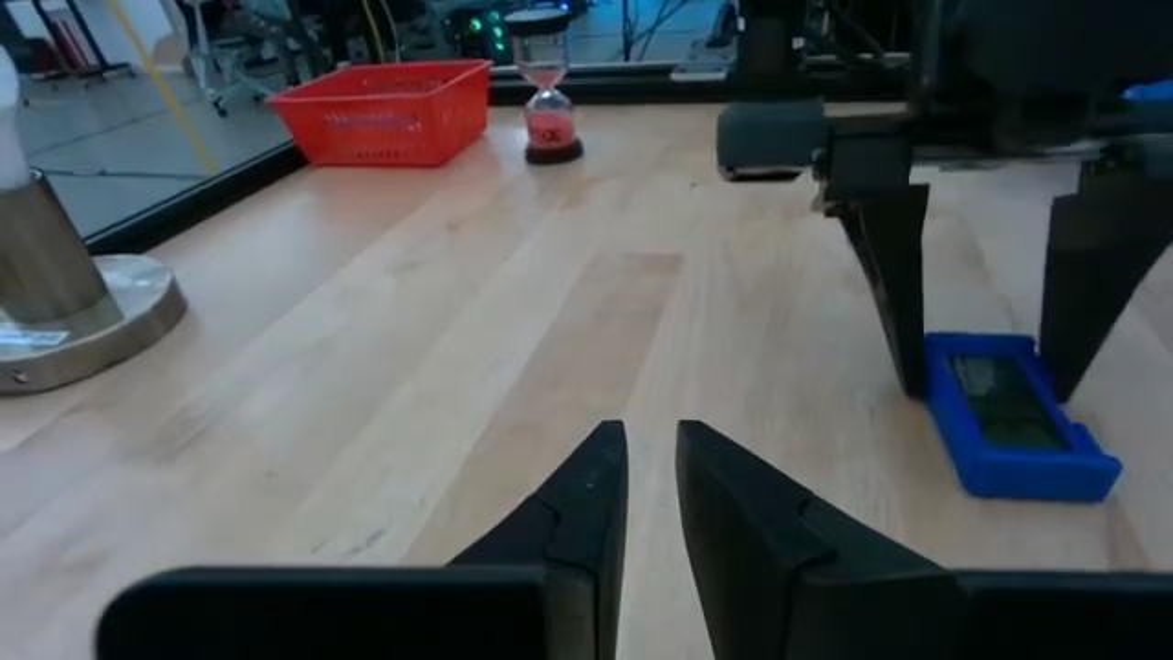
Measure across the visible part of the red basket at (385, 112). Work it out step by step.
True span ≈ 15.9 cm
Edge pixels: (285, 121), (487, 111)
Span in the image = √((487 − 285)² + (121 − 111)²) = 202 px
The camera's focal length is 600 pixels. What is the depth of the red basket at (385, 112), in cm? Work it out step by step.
Distance = focal length × true span / span in the image = 600 × 15.9 / 202 = 47.2 cm
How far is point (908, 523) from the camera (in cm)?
16.8
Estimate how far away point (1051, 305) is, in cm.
19.0
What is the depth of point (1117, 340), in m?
0.222
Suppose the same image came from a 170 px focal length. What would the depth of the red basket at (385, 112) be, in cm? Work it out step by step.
Distance = focal length × true span / span in the image = 170 × 15.9 / 202 = 13.4 cm
